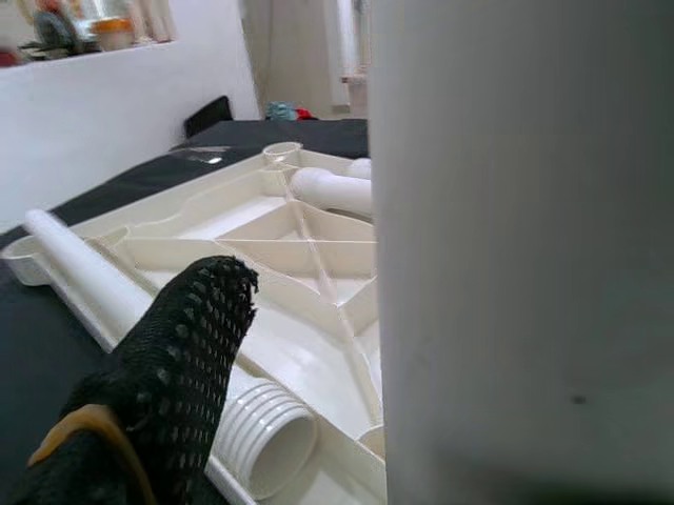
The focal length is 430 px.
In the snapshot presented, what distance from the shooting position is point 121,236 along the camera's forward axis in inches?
14.65

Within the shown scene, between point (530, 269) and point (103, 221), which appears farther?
point (103, 221)

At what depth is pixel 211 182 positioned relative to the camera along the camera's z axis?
0.448 metres

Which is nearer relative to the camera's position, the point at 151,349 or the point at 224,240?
the point at 151,349

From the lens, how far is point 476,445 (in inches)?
2.53

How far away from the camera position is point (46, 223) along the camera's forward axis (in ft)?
1.112

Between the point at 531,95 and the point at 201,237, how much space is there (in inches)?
14.21

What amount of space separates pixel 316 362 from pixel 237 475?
3.35 inches

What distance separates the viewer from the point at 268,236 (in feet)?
1.157

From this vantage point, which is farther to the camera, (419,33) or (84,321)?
(84,321)

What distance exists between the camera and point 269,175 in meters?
0.451

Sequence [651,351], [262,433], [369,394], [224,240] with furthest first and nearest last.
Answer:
1. [224,240]
2. [369,394]
3. [262,433]
4. [651,351]

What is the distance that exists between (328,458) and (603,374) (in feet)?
0.464

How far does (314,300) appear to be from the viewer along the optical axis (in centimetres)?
26.1

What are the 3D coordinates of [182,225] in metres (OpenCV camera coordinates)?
(-0.147, -0.017, 0.394)

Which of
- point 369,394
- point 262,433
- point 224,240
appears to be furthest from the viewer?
point 224,240

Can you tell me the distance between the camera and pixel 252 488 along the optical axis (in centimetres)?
14.5

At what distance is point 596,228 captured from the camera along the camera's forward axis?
0.044m

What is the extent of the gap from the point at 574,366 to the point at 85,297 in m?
0.294

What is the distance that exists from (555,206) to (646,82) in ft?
0.046

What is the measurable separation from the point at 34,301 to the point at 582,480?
37.0cm

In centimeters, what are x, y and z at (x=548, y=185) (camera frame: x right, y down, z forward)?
(2.3, -0.6, 4.7)

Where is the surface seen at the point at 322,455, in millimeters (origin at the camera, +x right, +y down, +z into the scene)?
(-7, 86, 170)
